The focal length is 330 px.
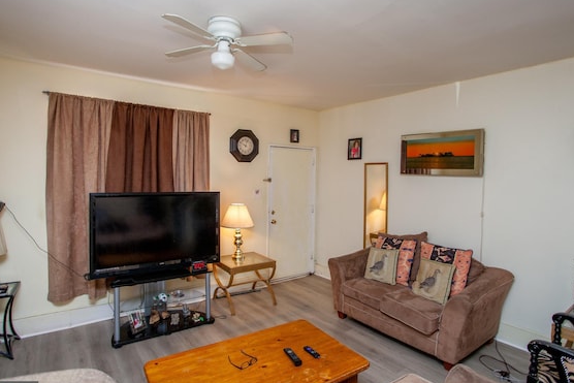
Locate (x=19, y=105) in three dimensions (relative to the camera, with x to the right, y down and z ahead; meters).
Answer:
(-2.45, -0.79, 3.09)

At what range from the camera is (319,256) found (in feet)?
17.2

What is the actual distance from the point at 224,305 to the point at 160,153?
192 cm

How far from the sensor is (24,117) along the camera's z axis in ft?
10.2

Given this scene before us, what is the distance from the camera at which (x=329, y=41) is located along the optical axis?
2.45m

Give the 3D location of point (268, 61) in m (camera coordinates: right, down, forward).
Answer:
(-0.16, -1.16, 2.91)

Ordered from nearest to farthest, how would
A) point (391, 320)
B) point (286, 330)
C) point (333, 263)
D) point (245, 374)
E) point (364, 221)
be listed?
point (245, 374), point (286, 330), point (391, 320), point (333, 263), point (364, 221)

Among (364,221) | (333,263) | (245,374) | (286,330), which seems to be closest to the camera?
(245,374)

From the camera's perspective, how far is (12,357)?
2830 millimetres

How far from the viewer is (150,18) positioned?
2162 mm

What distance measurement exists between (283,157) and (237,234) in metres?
1.38

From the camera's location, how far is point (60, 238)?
127 inches

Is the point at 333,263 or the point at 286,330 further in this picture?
the point at 333,263

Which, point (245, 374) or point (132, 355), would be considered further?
point (132, 355)

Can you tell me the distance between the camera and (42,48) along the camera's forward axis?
9.06 feet

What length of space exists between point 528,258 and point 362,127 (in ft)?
8.05

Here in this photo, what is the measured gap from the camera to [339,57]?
9.10 ft

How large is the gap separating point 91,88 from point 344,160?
323 cm

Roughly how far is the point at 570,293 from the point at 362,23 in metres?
2.79

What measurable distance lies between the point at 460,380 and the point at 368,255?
6.79 feet

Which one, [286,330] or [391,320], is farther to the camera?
[391,320]

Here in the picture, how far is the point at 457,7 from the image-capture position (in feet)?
6.28

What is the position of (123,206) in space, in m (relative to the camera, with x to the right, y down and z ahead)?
(-1.51, 0.14, 3.11)
